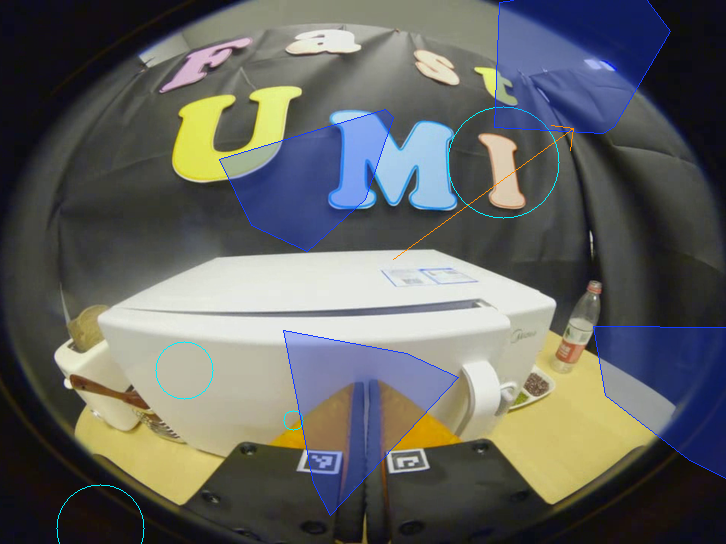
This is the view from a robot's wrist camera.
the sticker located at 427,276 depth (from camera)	25.5 cm.
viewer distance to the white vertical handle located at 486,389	12.3 cm.
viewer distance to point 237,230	52.9 cm.
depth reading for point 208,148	44.1 cm.
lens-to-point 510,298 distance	18.5 cm.
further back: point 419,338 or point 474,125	Point 474,125.
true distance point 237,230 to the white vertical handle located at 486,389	59.7 cm.
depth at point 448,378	14.6 cm.
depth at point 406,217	62.9 cm.
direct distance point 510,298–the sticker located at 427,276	9.5 cm.
